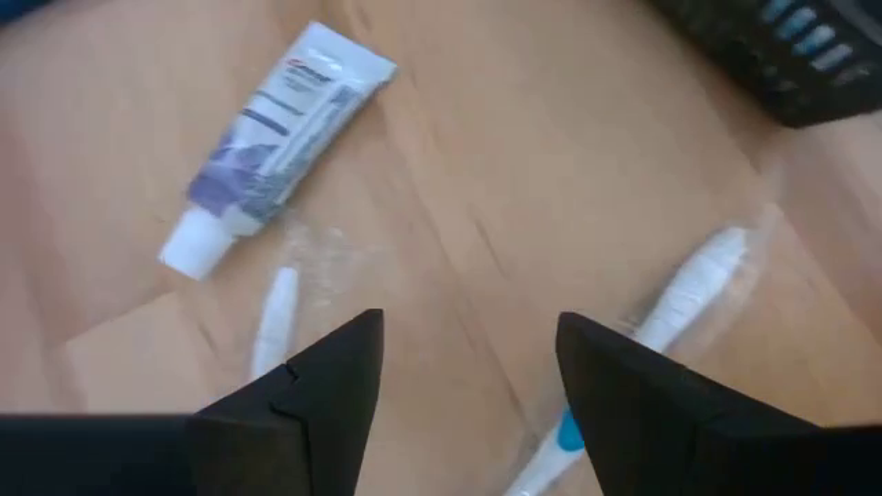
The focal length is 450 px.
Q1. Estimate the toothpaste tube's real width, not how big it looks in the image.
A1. Roughly 1.1 inches.

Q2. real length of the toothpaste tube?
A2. Roughly 3.9 inches.

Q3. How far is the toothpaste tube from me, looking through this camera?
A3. Roughly 6.1 inches.

